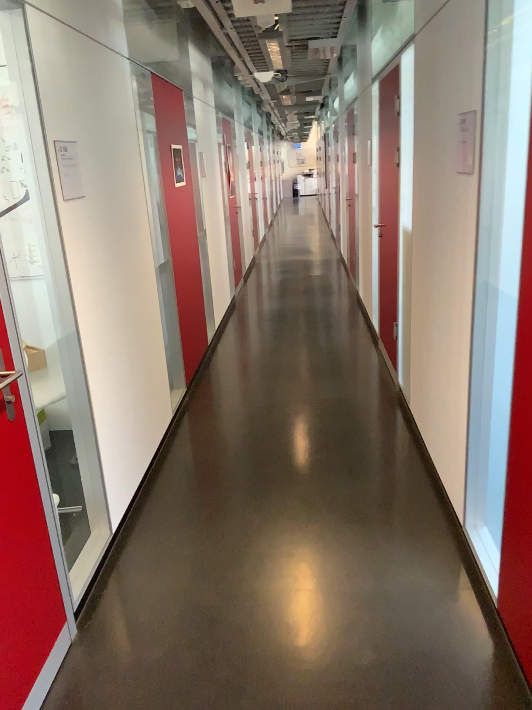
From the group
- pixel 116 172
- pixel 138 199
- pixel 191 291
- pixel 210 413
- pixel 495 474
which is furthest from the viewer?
pixel 191 291

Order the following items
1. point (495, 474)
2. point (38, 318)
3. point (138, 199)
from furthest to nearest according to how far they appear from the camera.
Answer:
point (138, 199)
point (38, 318)
point (495, 474)

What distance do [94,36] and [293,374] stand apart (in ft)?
8.88

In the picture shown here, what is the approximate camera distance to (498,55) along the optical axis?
75.7 inches

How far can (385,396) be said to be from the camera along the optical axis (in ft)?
13.2

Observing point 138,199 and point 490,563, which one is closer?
point 490,563

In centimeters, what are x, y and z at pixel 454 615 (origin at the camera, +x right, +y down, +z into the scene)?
(67, 95, 209)

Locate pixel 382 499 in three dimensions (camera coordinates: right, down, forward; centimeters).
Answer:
(57, 73, 283)

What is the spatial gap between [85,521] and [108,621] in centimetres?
48

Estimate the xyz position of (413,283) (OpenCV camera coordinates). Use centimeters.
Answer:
(81, -35, 322)

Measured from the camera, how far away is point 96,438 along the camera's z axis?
242 centimetres

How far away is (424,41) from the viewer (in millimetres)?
2830

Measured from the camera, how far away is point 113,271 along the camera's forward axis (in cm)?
270

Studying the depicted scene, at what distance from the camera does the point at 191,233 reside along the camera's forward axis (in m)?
4.66

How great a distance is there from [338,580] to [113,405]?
3.95ft

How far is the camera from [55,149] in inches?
83.0

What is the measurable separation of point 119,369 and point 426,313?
1517 millimetres

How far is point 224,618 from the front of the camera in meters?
2.15

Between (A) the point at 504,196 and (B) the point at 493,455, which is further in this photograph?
(B) the point at 493,455

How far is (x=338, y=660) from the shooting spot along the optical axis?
1.94 meters

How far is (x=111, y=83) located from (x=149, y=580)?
223cm

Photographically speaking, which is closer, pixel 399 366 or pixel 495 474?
pixel 495 474

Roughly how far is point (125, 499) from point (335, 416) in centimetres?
153
